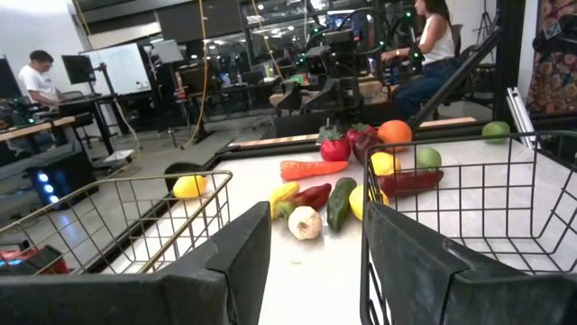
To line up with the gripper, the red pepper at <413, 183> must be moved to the left in this image.
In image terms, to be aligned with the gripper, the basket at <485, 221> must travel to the left.
